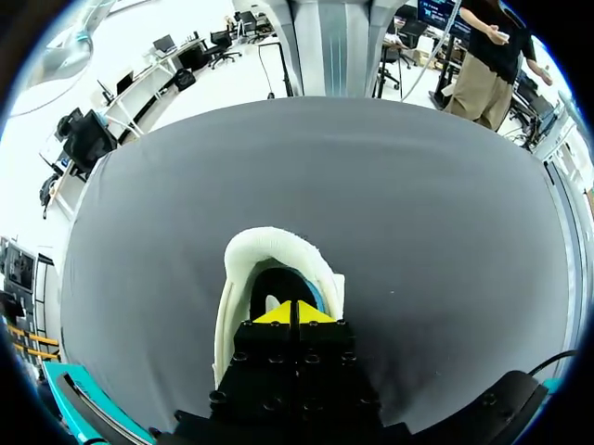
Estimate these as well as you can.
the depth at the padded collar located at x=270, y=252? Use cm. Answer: The padded collar located at x=270, y=252 sits about 9.7 cm away.
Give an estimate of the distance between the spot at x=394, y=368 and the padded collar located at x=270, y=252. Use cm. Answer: Somewhere around 17.5 cm.
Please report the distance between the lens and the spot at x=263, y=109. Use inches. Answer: About 12.5 in.
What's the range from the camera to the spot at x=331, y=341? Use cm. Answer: Depth: 7.0 cm.
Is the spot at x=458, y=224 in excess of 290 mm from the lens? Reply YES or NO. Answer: NO
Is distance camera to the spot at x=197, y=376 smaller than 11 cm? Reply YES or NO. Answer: NO
